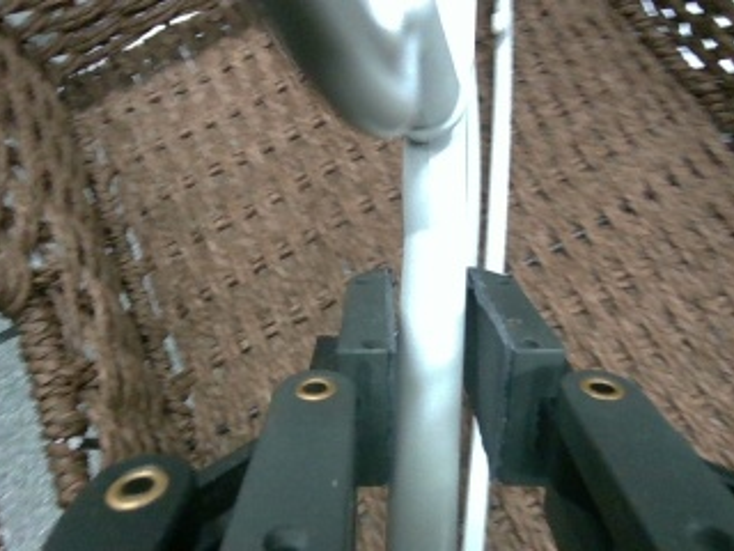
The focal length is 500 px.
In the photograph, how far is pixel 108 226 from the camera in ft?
0.694

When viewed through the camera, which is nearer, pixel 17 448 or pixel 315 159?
pixel 17 448

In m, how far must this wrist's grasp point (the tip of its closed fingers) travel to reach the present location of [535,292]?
0.092

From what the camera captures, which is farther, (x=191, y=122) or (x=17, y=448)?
(x=191, y=122)

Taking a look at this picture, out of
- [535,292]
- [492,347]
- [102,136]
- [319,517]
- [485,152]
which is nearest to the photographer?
[319,517]

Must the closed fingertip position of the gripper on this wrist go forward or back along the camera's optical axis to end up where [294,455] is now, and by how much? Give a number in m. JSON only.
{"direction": "back", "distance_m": 0.053}

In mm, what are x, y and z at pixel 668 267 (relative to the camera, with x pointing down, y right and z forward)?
(-3, 116, 186)

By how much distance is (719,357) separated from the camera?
0.572ft

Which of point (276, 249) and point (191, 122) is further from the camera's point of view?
point (191, 122)

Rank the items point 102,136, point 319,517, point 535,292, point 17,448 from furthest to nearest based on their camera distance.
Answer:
point 102,136, point 535,292, point 17,448, point 319,517

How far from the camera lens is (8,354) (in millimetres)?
138

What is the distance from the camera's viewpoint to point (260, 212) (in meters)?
0.210

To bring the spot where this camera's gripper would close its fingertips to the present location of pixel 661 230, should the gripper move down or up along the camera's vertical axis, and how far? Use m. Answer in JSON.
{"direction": "up", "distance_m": 0.024}

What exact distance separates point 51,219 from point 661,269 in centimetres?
21.8

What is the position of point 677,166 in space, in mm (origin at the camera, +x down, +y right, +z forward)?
(-45, 128, 198)

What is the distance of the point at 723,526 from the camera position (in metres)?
0.046

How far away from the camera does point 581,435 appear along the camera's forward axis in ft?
0.204

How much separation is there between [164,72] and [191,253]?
0.096 m

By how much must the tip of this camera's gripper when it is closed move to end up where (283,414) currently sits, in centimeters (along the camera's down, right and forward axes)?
(1.2, -2.6, -4.5)

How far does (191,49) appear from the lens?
24.1cm

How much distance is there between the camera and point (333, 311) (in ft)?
0.636

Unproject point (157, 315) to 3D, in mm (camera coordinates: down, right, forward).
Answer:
(16, -84, 201)

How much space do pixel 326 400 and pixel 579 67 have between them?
210mm

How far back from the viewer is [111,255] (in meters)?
0.199

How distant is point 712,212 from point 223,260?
0.197m

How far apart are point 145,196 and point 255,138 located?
0.176 feet

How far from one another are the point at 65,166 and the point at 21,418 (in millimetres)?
108
